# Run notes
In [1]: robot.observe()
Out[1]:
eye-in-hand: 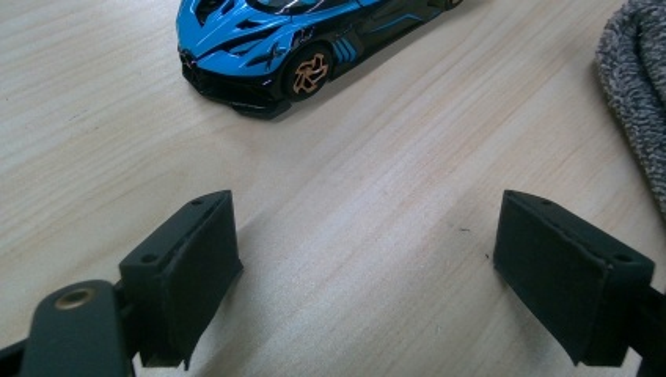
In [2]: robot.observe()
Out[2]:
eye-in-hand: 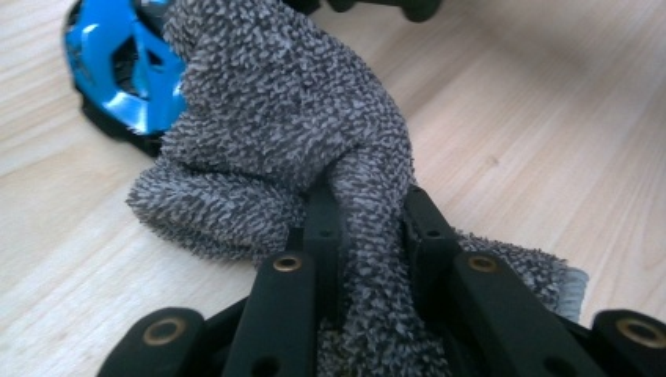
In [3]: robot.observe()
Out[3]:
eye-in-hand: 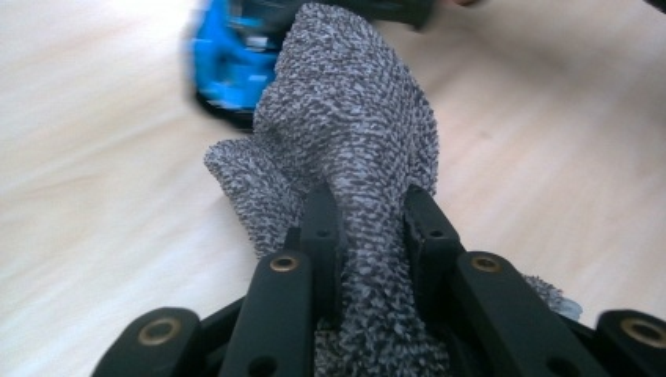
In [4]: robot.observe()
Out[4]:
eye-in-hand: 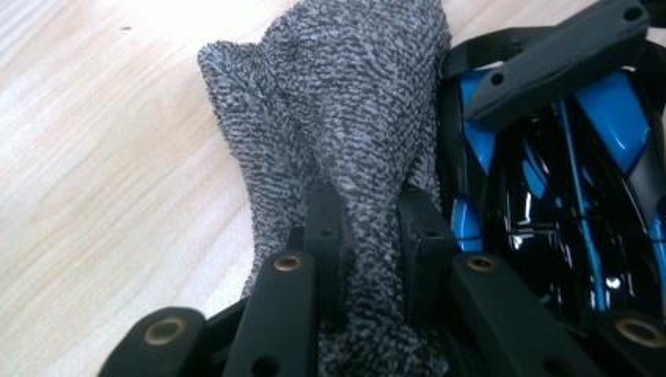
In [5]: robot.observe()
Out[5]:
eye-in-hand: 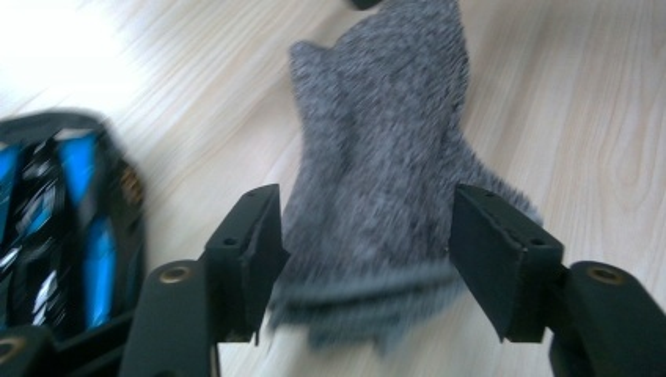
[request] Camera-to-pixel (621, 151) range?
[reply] 0.179 m.
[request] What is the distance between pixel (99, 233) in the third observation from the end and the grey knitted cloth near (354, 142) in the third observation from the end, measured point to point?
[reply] 0.121 m.
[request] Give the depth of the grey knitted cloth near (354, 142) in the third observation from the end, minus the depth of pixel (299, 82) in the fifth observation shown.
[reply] -0.079 m.
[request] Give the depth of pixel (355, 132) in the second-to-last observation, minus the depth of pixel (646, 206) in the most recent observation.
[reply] -0.086 m.
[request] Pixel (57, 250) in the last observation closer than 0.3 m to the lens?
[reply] Yes.
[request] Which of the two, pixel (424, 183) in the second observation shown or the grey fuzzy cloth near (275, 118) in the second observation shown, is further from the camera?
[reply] Pixel (424, 183) in the second observation shown.
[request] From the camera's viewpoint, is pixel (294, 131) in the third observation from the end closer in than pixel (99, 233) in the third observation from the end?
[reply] Yes.
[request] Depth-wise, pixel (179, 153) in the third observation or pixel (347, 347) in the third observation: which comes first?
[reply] Pixel (347, 347) in the third observation.
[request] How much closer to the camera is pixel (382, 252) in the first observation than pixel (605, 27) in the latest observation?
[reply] 0.115 m.
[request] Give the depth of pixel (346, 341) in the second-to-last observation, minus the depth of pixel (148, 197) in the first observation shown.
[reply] -0.041 m.
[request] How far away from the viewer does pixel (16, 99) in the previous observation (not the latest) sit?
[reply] 0.144 m.
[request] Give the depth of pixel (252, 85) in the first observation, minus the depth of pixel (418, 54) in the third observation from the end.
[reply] -0.091 m.
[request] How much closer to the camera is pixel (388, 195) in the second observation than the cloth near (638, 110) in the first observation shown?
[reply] 0.033 m.
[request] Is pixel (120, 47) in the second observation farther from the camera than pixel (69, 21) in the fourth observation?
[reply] No.
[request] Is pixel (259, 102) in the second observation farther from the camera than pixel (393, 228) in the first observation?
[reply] No.
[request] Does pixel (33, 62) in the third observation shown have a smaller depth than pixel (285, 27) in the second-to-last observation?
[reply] No.
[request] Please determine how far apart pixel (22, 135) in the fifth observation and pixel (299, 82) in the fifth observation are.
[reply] 0.119 m.
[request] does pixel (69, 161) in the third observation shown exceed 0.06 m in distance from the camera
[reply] Yes.
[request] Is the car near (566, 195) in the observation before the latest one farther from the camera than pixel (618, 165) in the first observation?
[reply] No.
